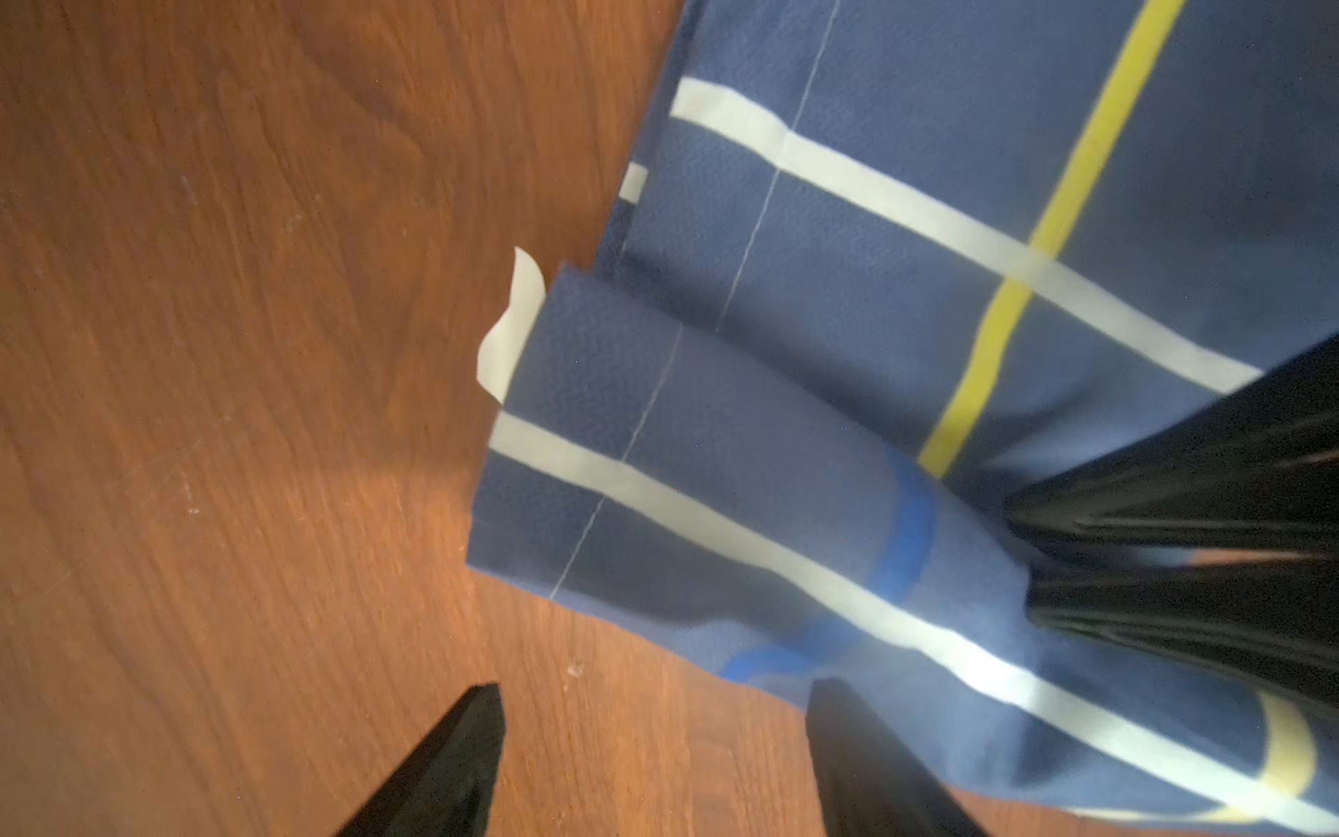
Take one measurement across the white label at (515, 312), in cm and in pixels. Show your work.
Real size ~ 3.8 cm
Edge pixels: (487, 392), (534, 260)
Size in the image = sqrt((534 - 487)**2 + (392 - 260)**2) = 140 px
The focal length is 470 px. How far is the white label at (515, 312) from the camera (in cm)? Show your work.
Distance = focal length * real size / size in the image = 470 * 3.8 / 140 = 12.8 cm
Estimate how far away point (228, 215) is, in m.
0.125
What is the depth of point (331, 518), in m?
0.150
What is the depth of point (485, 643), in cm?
16.4
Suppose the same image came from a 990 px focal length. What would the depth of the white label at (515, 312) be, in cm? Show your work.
Distance = focal length * real size / size in the image = 990 * 3.8 / 140 = 26.9 cm
